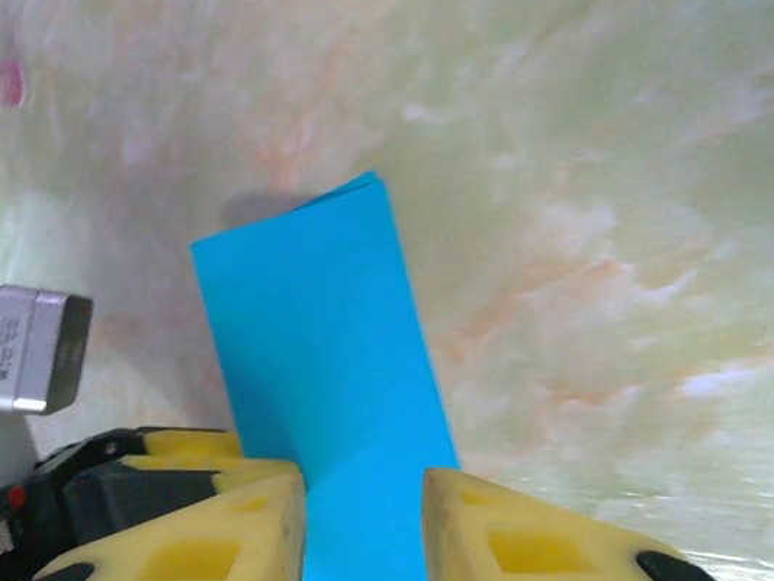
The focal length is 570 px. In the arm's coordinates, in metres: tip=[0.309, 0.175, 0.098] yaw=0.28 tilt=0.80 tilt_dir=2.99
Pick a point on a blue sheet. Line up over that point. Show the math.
Blue sheet: at (330, 384)
Where the gripper would land: (576, 375)
Gap right in the image ≈ -0.084 m
Gap up in the image ≈ -0.016 m
Image right, in the arm's axes = (cos(yaw), sin(yaw)) = (cos(0.28), sin(0.28)) = (0.961, 0.276)
Image up, in the arm's axes = (-sin(yaw), cos(yaw)) = (-0.276, 0.961)
Move = gap right × image right + gap up × image up = -0.084 × (0.961, 0.276) + (-0.016) × (-0.276, 0.961) = (-0.076, -0.039) m
New position = tip + move = (0.309, 0.175) + (-0.076, -0.039) = (0.233, 0.136) m
Distance to move = √((-0.076)² + (-0.039)²) = 0.085 m
Already lined up (within 0.02 m)? 0.085 ≥ 0.02, so no
